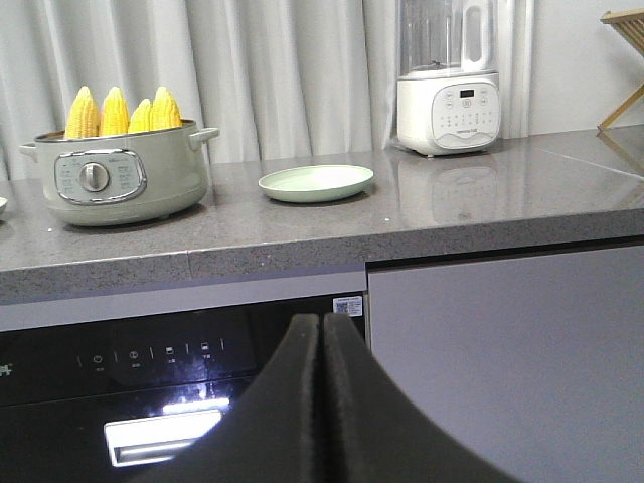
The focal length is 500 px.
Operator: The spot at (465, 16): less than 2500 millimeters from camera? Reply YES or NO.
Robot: YES
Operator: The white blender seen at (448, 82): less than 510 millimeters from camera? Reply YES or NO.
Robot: NO
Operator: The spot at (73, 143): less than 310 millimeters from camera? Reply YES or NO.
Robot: NO
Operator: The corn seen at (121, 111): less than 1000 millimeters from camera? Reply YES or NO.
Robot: YES
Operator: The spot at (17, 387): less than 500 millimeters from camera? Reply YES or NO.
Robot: NO
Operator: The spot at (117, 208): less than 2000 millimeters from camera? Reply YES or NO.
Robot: YES
